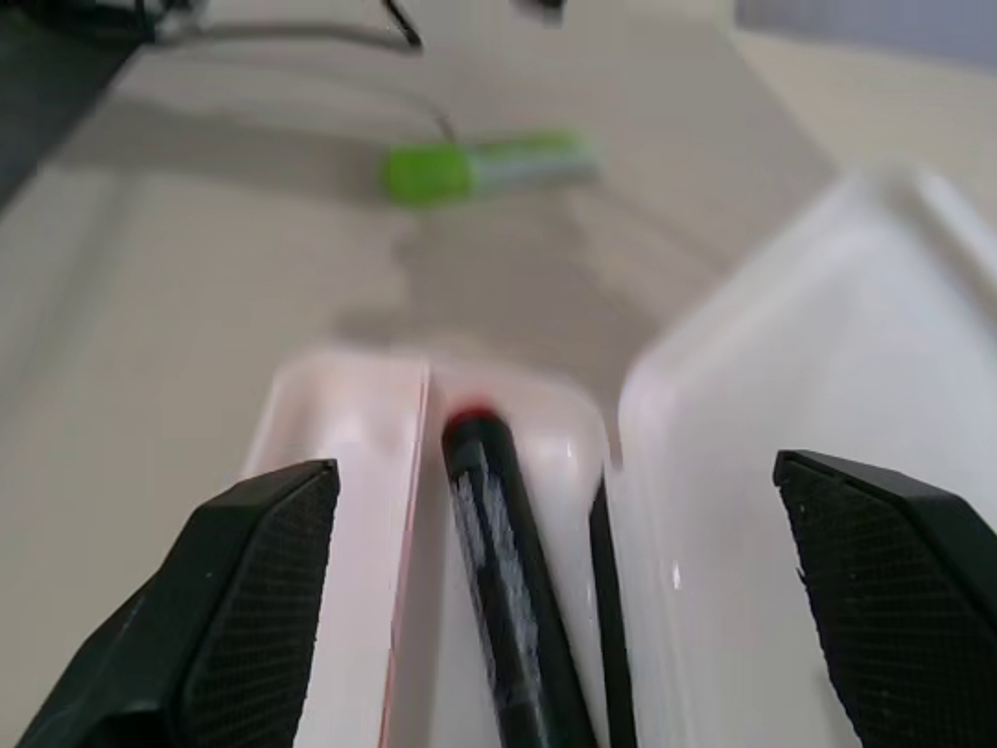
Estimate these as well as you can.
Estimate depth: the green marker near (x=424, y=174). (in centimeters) 30.2
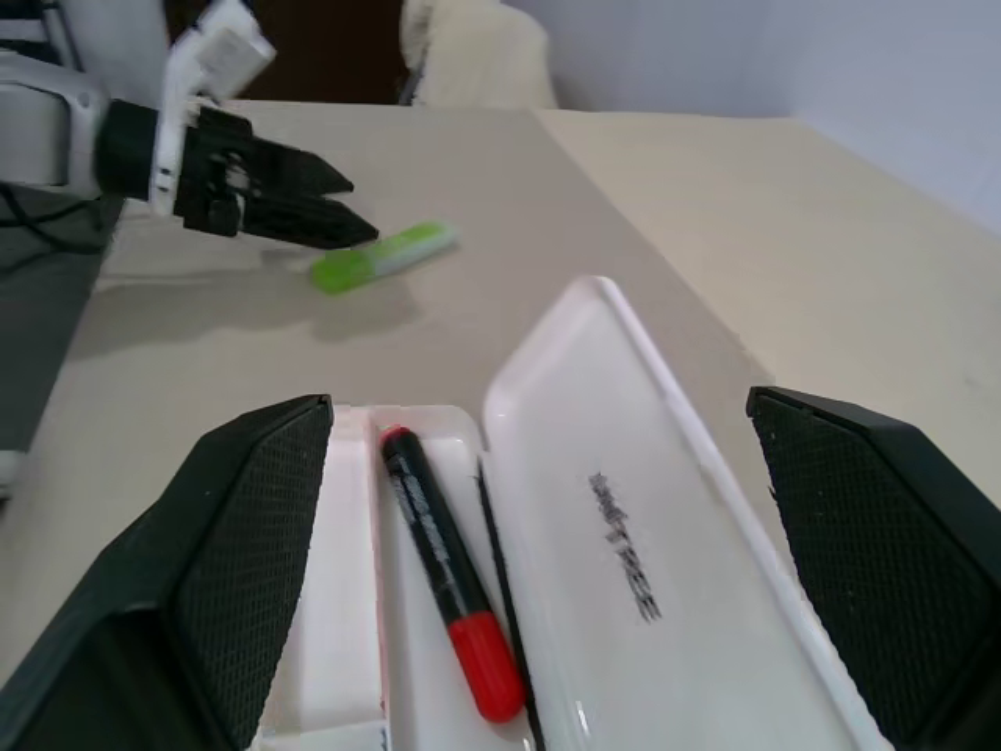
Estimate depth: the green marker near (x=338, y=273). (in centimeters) 39.2
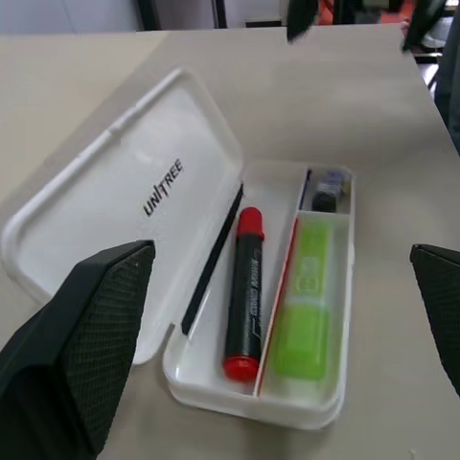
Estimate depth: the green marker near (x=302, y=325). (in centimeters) 19.6
